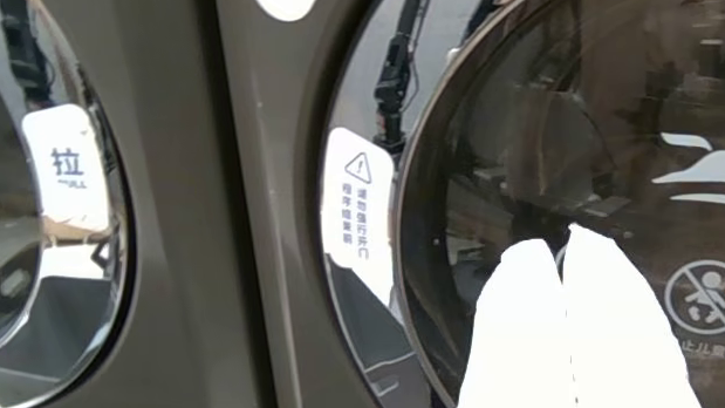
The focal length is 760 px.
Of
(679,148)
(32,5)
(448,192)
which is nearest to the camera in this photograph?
(679,148)

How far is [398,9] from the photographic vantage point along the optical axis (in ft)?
1.504

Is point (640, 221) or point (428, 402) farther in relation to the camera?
point (428, 402)

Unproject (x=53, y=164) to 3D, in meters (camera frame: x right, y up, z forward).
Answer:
(-0.229, 0.027, 0.632)

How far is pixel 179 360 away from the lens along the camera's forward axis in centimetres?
69.9

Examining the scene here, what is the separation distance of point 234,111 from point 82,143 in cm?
13.0

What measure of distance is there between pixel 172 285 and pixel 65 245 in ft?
0.292

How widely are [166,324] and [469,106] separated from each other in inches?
14.00

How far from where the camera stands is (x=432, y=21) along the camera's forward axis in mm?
452

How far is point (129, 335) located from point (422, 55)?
0.390 m

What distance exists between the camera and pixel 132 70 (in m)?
0.582

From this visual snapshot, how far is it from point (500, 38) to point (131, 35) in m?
0.267

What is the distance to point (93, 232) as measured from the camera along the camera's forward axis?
2.137 feet

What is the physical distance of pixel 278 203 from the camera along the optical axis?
1.825ft

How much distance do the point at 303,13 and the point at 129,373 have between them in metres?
0.400

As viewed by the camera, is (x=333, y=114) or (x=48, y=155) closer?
(x=333, y=114)

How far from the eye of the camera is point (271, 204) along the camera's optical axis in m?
0.563

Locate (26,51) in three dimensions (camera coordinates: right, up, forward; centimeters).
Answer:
(-23.1, 10.4, 59.9)

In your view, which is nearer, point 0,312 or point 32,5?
point 32,5

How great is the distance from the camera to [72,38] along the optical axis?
581mm

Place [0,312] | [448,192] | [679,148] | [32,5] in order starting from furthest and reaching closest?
[0,312]
[32,5]
[448,192]
[679,148]

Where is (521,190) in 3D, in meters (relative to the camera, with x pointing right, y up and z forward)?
(0.101, 0.009, 0.475)

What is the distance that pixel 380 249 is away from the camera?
0.525 meters
